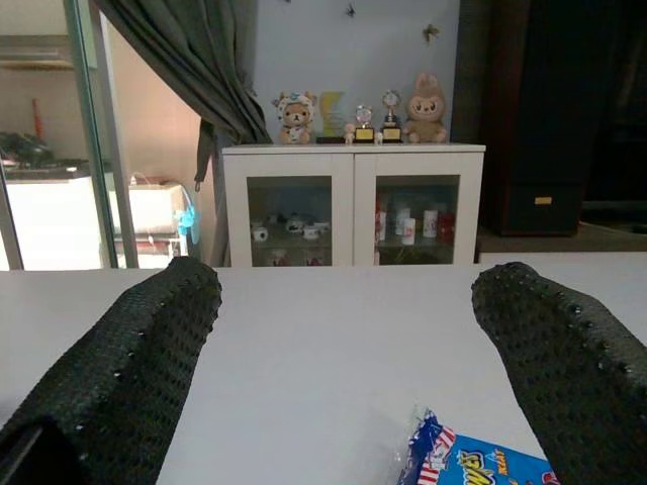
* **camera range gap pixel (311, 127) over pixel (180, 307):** 48 inches
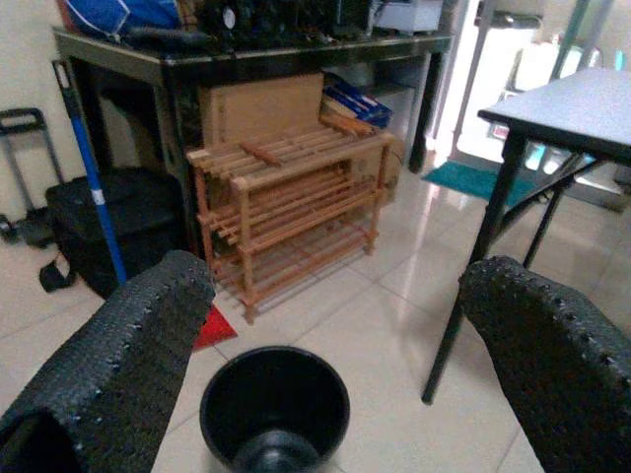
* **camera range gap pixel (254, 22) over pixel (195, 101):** 8 inches
